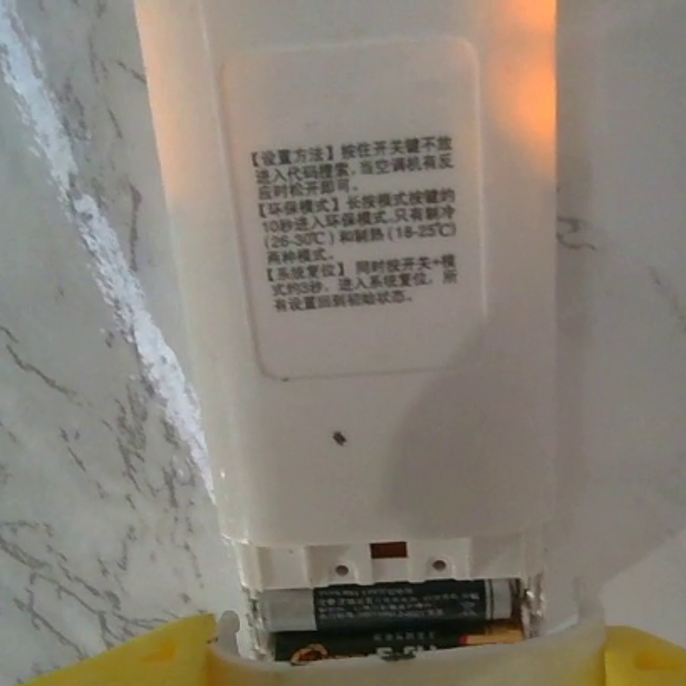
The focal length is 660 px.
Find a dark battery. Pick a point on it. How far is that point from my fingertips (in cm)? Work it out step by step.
Where the fingertips would meet: at (406, 662), depth ≈ 9.3 cm
Dark battery: at (341, 608), depth ≈ 10.8 cm
Ahead = object depth - fingertip depth = 10.8 - 9.3 = 1.5 cm
Right of the fingertips ≈ -1.1 cm
Down from the fingertips ≈ -0.3 cm
Distance = √(ahead² + right² + down²) = √(1.5² + (-1.1)² + (-0.3)²) = 1.9 cm
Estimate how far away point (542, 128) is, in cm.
8.4
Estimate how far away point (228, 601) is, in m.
0.124
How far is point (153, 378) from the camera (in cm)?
11.1
